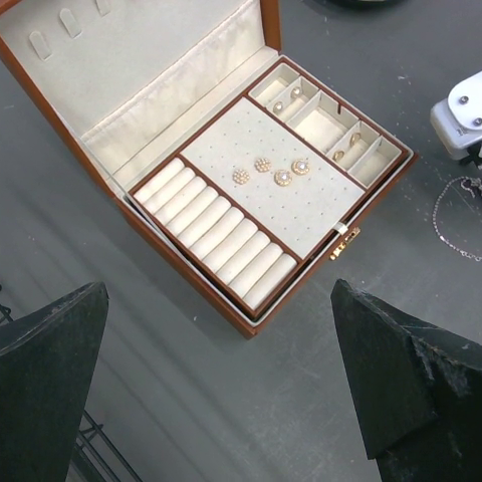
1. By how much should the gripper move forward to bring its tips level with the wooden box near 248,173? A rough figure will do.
8 in
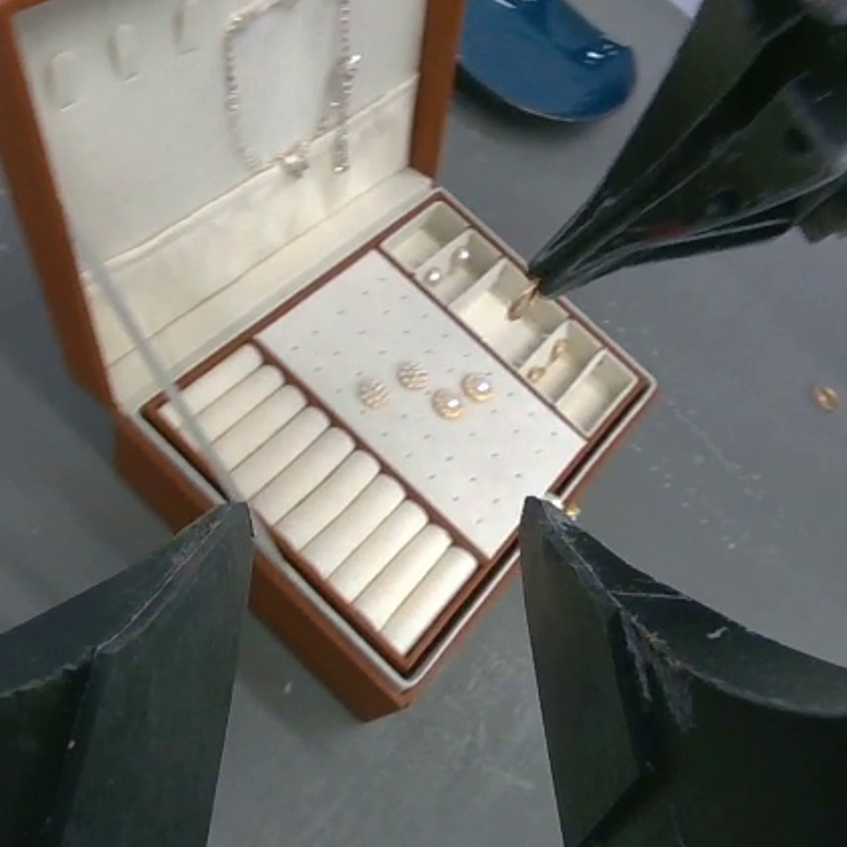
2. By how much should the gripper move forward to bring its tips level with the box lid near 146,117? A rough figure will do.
7 in
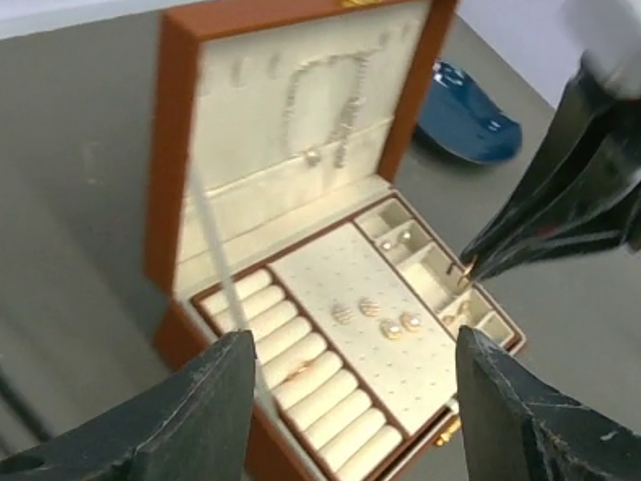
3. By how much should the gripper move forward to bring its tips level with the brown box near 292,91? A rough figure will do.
10 in
